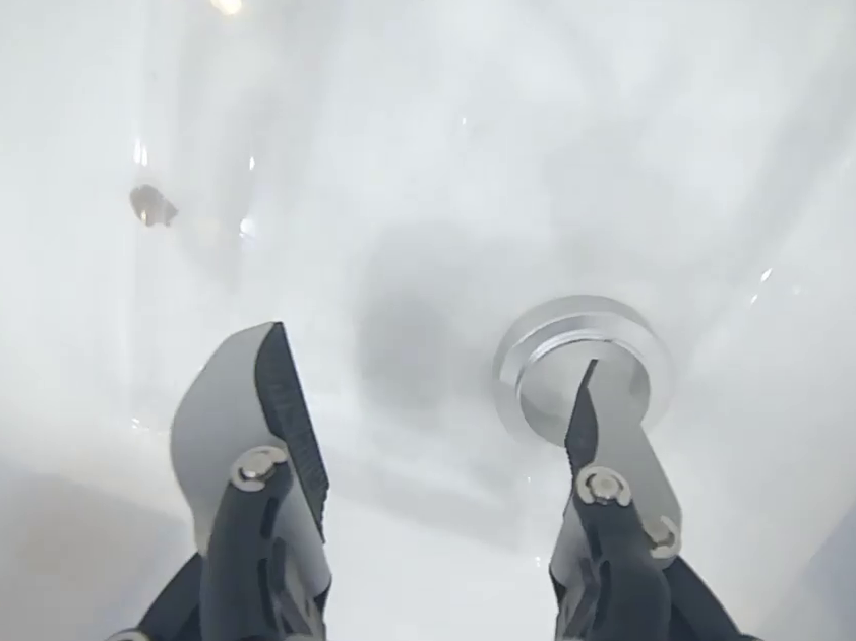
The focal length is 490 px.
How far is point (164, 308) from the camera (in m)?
0.149
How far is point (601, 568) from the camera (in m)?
0.078
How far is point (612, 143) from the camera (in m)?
0.115
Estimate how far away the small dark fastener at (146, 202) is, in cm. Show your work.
Physical span ≈ 1.4 cm
Opposite edges: (132, 188), (169, 225)
Apparent span = √((169 - 132)² + (225 - 188)²) = 52 px
Depth = focal length × physical span / apparent span = 490 × 1.4 / 52 = 13.2 cm
